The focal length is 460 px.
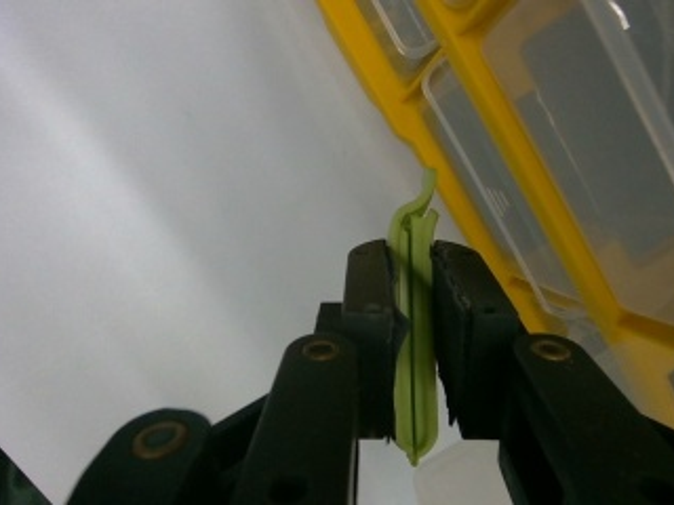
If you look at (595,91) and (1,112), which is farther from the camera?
(1,112)

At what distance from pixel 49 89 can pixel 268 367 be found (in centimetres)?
19.7

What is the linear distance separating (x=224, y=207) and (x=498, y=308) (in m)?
0.22

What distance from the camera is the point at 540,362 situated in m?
0.07

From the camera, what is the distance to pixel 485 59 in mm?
149

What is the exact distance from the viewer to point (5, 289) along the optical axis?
10.59 inches

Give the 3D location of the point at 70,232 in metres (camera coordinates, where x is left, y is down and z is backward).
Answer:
(0.149, -0.011, -0.268)

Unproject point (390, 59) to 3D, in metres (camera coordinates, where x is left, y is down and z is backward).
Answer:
(-0.029, -0.101, -0.238)

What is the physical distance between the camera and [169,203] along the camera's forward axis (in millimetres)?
269

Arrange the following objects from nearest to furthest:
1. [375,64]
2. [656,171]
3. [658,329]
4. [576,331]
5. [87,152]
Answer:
[656,171] < [658,329] < [576,331] < [375,64] < [87,152]

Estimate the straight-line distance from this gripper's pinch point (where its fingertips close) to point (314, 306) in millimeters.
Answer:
171

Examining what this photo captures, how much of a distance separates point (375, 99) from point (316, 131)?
0.04m

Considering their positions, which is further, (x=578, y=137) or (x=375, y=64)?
(x=375, y=64)

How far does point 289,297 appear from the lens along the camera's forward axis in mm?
277

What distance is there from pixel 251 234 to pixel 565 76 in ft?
0.63

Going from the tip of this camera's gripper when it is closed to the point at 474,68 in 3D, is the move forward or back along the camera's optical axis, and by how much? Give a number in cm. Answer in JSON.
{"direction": "forward", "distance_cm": 4.0}

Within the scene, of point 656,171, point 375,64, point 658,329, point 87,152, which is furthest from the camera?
point 87,152

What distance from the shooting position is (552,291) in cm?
18.1

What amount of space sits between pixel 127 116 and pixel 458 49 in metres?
0.19

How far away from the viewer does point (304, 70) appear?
266mm

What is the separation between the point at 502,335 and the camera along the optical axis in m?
0.07

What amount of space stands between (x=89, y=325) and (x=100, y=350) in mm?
16

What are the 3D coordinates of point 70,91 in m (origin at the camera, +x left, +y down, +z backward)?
(0.146, -0.089, -0.262)

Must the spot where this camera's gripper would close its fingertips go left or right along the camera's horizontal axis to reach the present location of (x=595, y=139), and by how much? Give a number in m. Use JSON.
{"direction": "right", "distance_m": 0.055}

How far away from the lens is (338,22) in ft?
0.79

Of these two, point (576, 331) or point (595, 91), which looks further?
point (576, 331)

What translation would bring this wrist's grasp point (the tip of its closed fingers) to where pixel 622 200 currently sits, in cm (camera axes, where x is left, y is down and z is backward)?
(-6.6, -2.1, -1.6)
